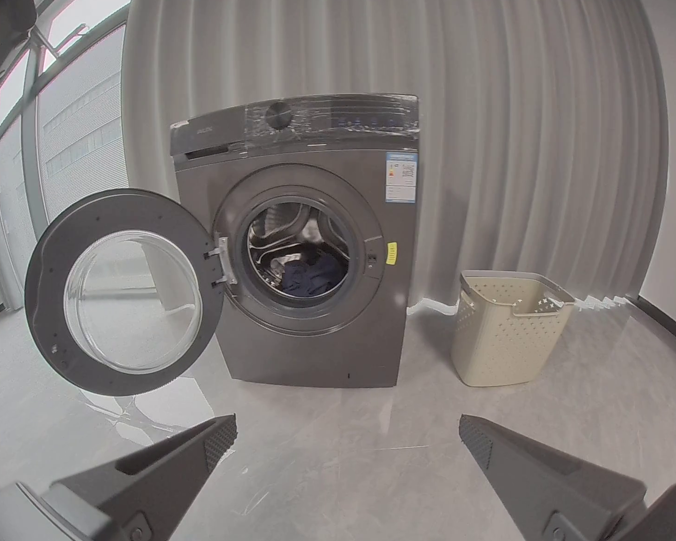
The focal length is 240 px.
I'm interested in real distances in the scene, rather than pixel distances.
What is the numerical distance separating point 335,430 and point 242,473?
0.291 meters

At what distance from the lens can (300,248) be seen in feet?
2.871

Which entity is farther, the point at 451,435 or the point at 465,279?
the point at 465,279

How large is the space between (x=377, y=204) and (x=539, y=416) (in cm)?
84.5

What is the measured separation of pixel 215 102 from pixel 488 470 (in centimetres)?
133.6

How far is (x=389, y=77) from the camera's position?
846mm

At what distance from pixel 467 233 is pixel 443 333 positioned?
50.0 centimetres

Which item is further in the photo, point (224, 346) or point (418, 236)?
point (418, 236)

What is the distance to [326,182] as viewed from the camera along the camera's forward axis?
528mm

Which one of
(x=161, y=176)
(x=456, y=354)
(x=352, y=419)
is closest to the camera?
(x=352, y=419)

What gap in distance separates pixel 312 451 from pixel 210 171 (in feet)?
2.525

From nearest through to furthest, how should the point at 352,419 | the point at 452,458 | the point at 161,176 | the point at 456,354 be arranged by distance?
the point at 452,458, the point at 352,419, the point at 456,354, the point at 161,176

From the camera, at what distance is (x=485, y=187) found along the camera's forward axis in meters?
1.031

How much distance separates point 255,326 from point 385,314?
15.05 inches

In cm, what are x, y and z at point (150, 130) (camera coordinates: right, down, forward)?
(-90.6, -70.8, 91.2)

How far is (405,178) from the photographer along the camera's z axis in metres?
0.507

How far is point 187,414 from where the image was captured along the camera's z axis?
0.638 metres

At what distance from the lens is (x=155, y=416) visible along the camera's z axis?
610 mm

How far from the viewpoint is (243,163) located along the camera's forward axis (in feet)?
1.680

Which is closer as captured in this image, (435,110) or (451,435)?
(451,435)

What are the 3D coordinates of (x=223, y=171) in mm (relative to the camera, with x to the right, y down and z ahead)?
(-269, -238, 521)

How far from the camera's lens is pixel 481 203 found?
1061 millimetres

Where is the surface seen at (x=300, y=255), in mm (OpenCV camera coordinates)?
(-138, -58, 893)
